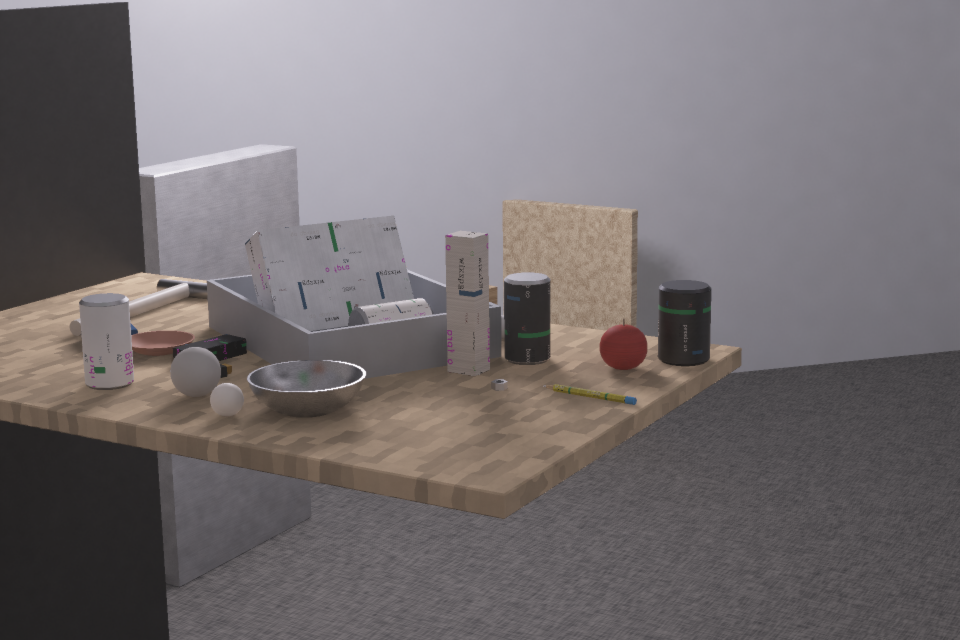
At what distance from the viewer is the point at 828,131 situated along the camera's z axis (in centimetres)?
528.3

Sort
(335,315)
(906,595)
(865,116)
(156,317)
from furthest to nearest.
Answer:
(865,116), (906,595), (156,317), (335,315)

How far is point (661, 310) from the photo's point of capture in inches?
88.57

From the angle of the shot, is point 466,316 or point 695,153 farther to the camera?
point 695,153

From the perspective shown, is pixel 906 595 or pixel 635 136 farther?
pixel 635 136

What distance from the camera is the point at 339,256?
2.398 m

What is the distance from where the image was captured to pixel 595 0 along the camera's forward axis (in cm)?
494.5

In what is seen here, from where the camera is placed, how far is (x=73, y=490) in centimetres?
282.6

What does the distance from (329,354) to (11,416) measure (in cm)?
43.0

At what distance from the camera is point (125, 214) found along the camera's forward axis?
286.3 centimetres

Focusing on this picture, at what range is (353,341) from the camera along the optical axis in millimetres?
2189

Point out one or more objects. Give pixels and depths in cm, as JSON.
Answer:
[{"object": "bowl", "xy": [160, 342], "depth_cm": 239.8}]

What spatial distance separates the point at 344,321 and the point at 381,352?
0.177 metres

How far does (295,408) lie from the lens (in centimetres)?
200.2

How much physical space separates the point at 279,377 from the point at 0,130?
2.615 ft

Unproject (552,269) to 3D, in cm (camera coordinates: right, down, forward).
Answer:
(22.5, -15.7, 496.6)

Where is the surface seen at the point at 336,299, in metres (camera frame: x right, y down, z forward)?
(-0.214, -0.031, 2.377)

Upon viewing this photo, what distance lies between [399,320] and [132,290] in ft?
2.427
